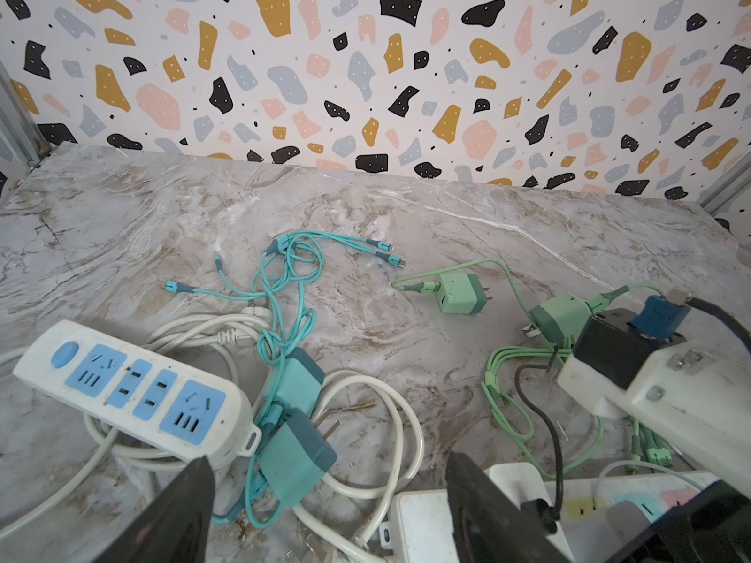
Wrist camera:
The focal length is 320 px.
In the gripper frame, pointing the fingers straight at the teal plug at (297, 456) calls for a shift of 0.023 m left and 0.104 m down.
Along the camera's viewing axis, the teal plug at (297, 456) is 0.217 m out.
